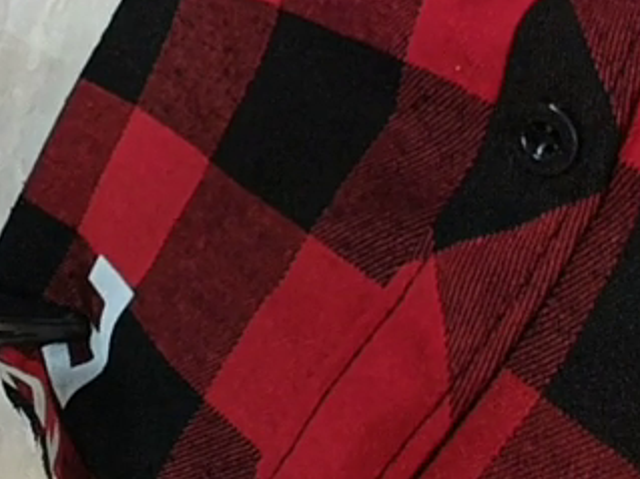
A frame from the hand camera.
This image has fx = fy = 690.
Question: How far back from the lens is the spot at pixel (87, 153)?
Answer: 0.179 meters from the camera.

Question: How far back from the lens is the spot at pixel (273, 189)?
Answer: 0.139 meters from the camera.

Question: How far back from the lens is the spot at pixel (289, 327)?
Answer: 0.127 meters from the camera.

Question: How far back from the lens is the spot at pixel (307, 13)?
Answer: 0.143 meters from the camera.

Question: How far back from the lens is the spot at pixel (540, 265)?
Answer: 0.104 meters from the camera.

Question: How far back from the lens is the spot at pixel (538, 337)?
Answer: 0.104 meters from the camera.

